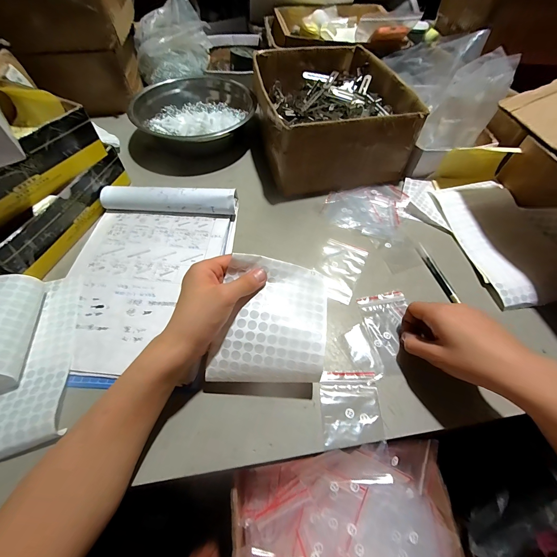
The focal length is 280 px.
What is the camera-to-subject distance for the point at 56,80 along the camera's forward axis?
21.68 inches

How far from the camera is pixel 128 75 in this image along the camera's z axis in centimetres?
61.2

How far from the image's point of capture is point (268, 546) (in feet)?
1.021

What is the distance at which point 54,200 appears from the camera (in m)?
0.382

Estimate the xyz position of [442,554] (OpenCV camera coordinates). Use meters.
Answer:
(0.181, 0.305, 0.305)

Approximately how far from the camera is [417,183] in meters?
0.516

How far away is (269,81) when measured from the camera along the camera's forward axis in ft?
1.996

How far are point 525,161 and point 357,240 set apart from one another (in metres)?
0.324

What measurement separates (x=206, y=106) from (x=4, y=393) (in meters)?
0.629

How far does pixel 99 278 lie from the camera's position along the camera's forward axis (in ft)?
1.284

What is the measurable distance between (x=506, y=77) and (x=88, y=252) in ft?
2.278

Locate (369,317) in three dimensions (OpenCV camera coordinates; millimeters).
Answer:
(125, 54, 378)

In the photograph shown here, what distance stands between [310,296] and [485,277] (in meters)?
0.282

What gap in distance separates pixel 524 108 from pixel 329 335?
0.415 meters

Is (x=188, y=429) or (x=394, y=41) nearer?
(x=188, y=429)

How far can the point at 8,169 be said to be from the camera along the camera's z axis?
33.1 centimetres

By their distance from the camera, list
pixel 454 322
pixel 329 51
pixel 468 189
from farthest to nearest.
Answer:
pixel 329 51
pixel 468 189
pixel 454 322

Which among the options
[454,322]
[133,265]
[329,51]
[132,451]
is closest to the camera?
[132,451]

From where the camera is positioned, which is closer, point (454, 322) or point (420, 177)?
point (454, 322)

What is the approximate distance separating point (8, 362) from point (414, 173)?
0.656 meters

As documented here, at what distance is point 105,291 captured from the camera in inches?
15.07

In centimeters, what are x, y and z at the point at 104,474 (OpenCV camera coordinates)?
(-14.6, 16.4, 23.1)

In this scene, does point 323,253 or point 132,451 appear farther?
point 323,253
